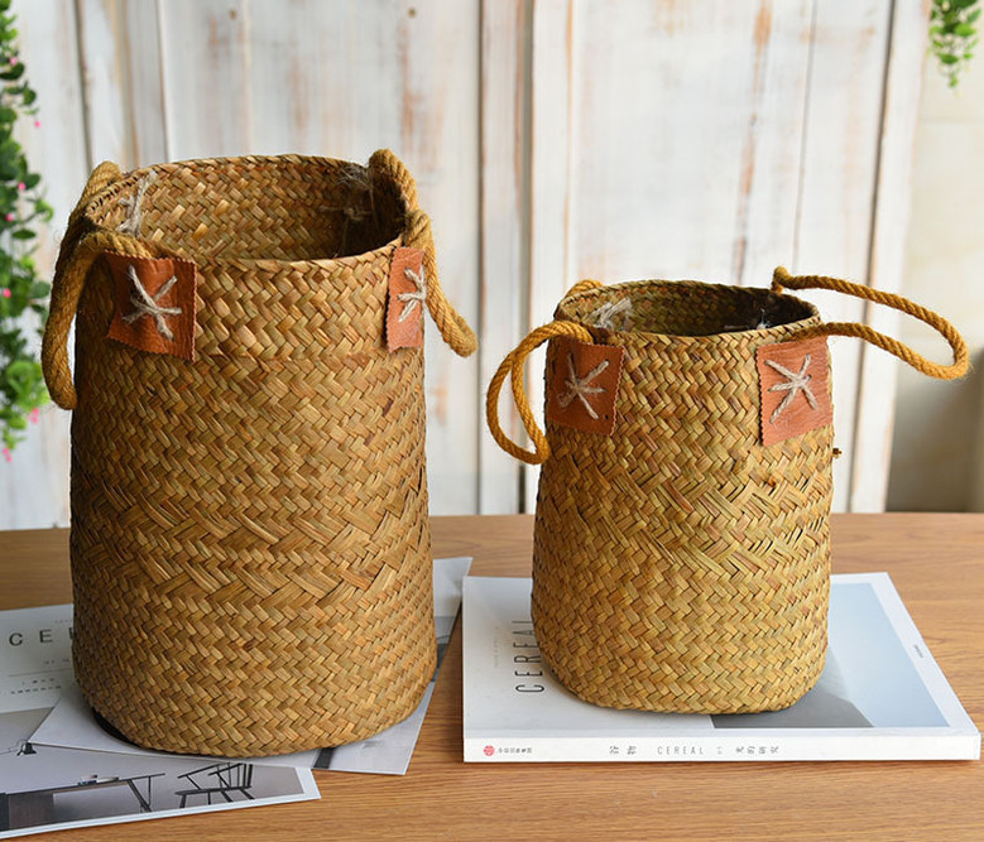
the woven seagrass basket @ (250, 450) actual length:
31 cm
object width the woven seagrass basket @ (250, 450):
18 cm
